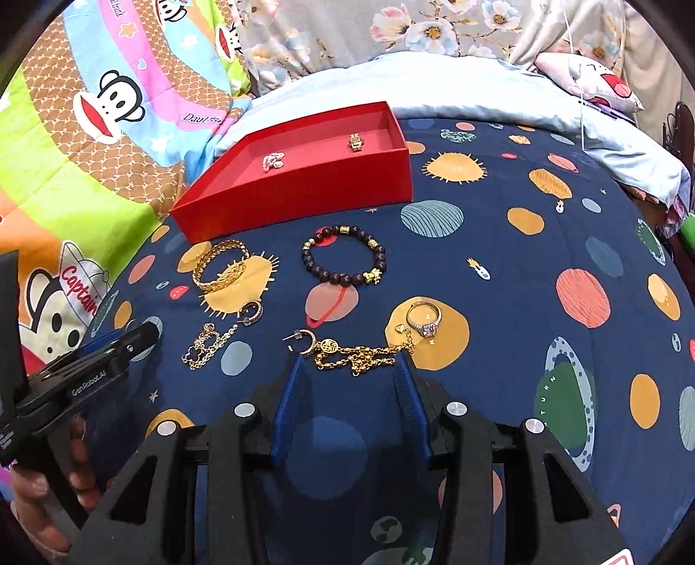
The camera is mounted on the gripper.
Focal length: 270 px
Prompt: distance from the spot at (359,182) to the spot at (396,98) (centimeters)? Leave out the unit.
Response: 32.4

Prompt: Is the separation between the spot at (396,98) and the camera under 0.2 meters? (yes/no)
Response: no

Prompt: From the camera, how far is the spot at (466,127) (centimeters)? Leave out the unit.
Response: 33.5

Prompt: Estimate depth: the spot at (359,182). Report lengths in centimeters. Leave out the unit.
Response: 20.6

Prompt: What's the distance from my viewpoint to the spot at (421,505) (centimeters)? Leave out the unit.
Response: 8.8

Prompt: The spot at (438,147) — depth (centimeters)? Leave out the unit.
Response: 29.1

